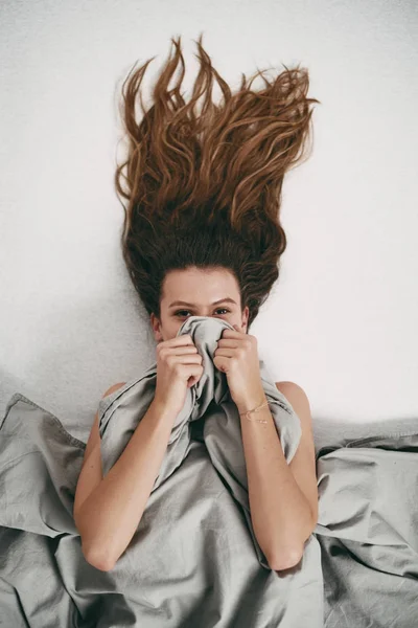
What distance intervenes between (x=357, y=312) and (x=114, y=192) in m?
0.69

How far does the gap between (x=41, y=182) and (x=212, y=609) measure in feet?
3.28

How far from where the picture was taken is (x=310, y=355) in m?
1.20

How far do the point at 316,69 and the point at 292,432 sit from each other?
890mm

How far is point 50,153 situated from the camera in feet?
3.81

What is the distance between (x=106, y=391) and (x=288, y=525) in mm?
517

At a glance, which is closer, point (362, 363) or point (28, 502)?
point (28, 502)

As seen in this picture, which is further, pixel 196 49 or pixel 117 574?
pixel 196 49

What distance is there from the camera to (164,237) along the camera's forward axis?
3.82 feet

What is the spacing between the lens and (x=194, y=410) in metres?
1.02

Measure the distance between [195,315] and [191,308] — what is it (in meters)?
0.02

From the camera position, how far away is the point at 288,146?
3.86ft

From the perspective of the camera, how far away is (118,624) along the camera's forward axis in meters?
0.81

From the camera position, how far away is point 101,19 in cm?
116

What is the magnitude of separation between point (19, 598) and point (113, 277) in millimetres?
697

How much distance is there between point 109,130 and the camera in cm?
117

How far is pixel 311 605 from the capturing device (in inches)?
32.9

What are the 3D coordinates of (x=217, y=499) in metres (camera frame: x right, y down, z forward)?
(0.02, 0.35, 0.89)

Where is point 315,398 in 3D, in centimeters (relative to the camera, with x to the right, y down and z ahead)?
(27, 21, 119)

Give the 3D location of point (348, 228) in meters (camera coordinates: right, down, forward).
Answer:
(0.35, -0.22, 1.19)
